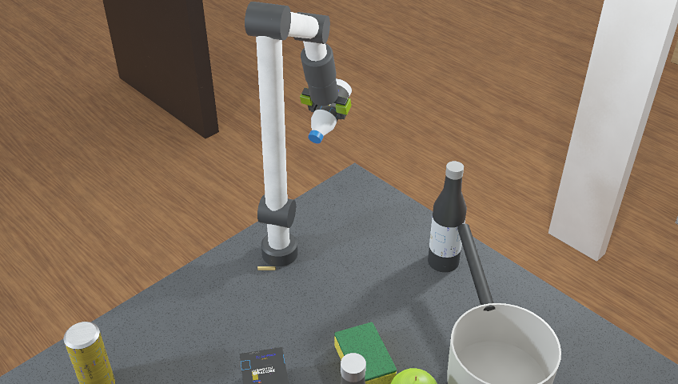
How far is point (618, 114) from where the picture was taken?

Roughly 7.1 ft.

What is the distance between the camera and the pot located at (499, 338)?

Roughly 4.3 ft.

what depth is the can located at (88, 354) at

Roughly 3.8 ft.

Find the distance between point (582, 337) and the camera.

Roughly 4.3 ft.

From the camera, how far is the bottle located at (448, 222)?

Roughly 4.4 ft.

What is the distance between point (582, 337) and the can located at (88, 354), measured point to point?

Roughly 2.7 ft.

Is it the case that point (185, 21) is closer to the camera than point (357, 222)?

No.

